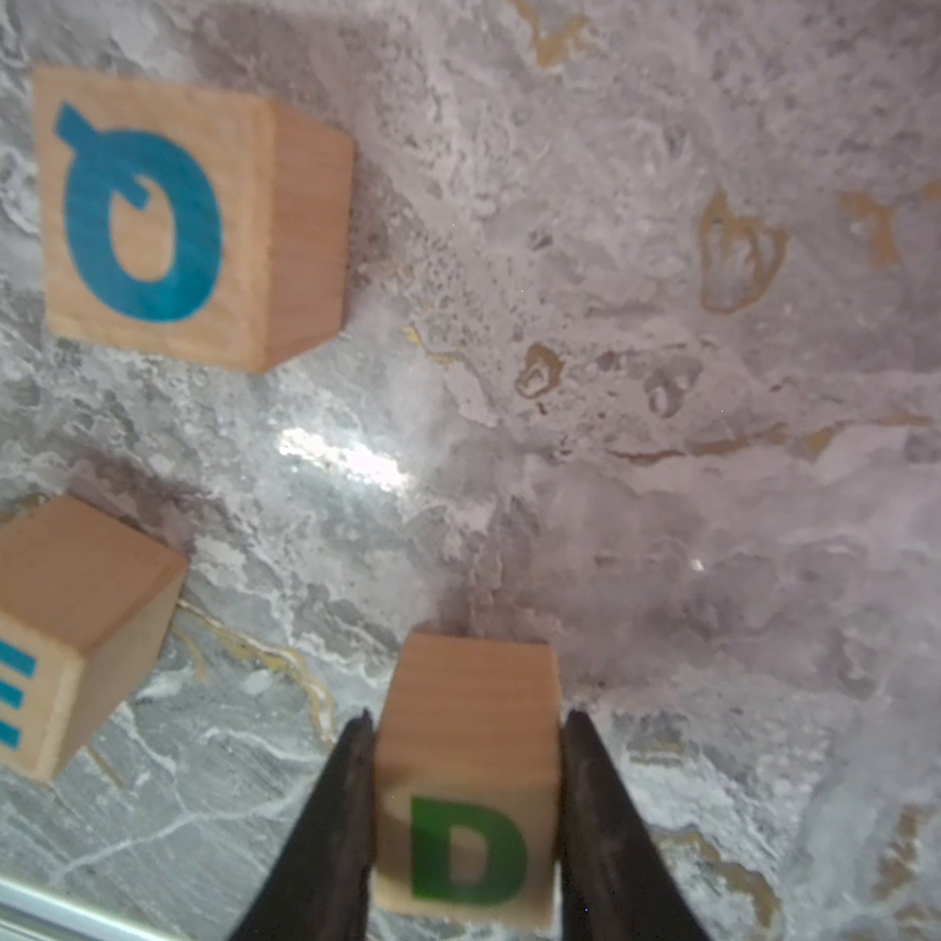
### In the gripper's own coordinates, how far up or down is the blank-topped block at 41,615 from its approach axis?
2.1 cm up

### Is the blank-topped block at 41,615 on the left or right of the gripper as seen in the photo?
left

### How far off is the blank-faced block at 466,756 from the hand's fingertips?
1.2 cm

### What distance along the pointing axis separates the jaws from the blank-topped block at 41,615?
0.6 cm

